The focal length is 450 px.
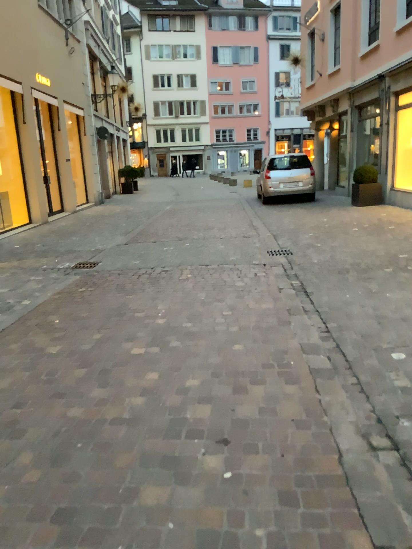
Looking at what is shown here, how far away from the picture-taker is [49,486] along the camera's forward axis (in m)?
1.91

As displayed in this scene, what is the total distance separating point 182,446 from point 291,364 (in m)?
1.09

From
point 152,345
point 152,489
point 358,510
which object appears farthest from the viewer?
point 152,345

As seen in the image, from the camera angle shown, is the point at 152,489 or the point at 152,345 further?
the point at 152,345

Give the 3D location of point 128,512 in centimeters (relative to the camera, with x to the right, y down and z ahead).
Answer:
(-29, 94, 174)

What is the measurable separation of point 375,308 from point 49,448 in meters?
2.92

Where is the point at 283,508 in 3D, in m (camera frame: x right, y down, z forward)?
(0.30, 0.92, 1.74)

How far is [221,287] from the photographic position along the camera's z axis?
4883 mm

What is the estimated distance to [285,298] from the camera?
4.44 metres

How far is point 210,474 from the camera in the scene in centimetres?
195

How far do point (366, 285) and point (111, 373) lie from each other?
2.91 meters

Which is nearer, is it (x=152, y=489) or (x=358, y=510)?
(x=358, y=510)

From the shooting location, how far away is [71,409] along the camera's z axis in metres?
2.53

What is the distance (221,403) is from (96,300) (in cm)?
248

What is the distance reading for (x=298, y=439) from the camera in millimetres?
2162

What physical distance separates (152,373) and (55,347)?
3.18ft

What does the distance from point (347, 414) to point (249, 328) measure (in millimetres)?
1396

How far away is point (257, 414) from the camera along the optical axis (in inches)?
94.6

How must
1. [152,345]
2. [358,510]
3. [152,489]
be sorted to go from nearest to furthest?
[358,510] < [152,489] < [152,345]

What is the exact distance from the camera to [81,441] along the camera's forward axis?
221 cm

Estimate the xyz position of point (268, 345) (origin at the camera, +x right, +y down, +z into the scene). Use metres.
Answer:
(0.46, 0.56, 3.31)

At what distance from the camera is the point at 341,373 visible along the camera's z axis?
2828mm

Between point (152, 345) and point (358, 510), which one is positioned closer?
point (358, 510)
